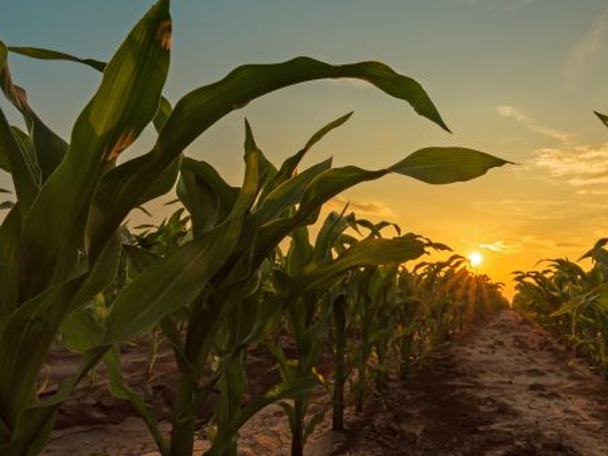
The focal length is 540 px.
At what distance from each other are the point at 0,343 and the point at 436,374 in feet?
15.0

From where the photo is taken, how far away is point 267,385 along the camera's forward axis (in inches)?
164

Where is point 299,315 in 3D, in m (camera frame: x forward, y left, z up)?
(2.02, 0.01, -0.32)

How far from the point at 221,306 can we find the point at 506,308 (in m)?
32.8

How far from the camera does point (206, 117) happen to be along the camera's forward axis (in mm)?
825

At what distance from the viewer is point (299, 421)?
7.11ft

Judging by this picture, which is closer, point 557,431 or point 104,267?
point 104,267

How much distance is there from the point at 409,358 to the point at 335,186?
12.5ft

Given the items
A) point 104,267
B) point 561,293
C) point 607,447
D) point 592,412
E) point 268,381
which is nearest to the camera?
point 104,267

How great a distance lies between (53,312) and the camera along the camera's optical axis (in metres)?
0.84

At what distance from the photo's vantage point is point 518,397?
3919 mm

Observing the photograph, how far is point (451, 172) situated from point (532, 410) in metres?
2.99

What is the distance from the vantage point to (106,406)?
3.02 meters

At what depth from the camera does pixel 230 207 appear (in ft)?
4.17

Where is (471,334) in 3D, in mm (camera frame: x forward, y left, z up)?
(10359, -3274, -2074)

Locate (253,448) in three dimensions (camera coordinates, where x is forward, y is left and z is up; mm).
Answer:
(2426, 216, -969)

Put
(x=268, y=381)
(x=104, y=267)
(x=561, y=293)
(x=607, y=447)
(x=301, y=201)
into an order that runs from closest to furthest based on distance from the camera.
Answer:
(x=104, y=267) → (x=301, y=201) → (x=607, y=447) → (x=268, y=381) → (x=561, y=293)

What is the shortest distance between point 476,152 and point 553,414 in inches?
117

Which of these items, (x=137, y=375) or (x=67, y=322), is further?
(x=137, y=375)

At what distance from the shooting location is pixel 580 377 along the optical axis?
5.06 metres

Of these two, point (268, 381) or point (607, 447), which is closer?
point (607, 447)

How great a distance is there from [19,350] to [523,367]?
591 centimetres

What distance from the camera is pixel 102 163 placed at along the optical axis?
2.64ft
